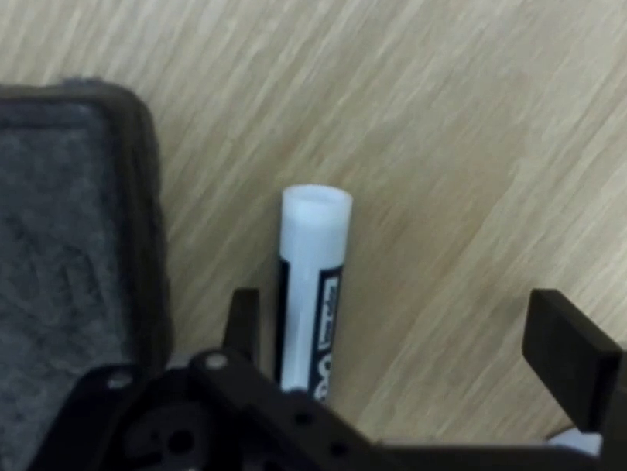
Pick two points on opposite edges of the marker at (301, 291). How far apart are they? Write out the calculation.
True size ≈ 1.6 cm
Endpoints: (279, 290), (338, 294)
Size in the image = √((338 − 279)² + (294 − 290)²) = 59 px
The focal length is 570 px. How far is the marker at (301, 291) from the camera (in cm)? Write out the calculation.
Depth = focal length × true size ÷ size in the image = 570 × 1.6 ÷ 59 = 15.5 cm
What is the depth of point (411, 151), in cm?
15.3
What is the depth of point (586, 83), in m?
0.15
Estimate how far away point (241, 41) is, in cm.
14.1
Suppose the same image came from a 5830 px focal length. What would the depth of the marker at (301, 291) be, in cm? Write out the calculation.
Depth = focal length × true size ÷ size in the image = 5830 × 1.6 ÷ 59 = 158.1 cm
